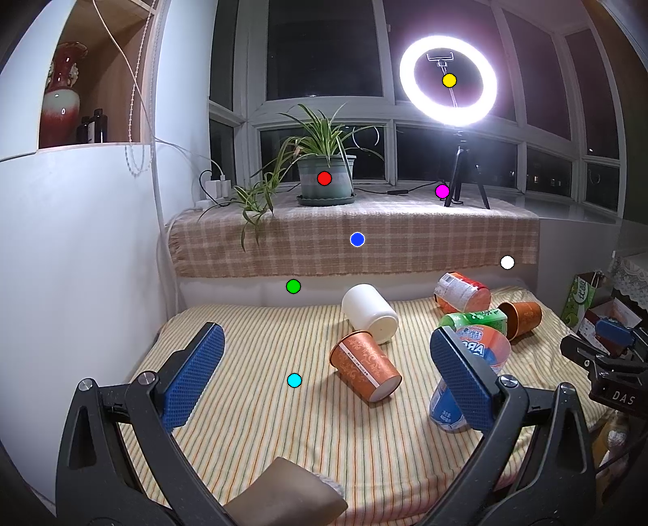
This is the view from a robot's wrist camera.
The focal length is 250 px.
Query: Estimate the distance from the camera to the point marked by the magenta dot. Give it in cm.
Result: about 86.9 cm
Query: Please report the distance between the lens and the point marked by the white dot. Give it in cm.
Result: about 50.4 cm
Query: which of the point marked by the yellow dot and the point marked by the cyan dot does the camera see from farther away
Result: the point marked by the yellow dot
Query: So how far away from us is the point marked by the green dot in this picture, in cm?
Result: about 53.6 cm
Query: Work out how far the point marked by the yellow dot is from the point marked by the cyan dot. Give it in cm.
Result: about 72.9 cm
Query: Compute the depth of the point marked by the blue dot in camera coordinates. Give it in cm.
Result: about 49.5 cm
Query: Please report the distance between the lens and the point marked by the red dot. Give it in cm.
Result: about 54.9 cm
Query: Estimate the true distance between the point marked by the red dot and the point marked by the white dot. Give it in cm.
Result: about 50.0 cm
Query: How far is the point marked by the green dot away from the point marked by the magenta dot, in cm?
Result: about 69.8 cm
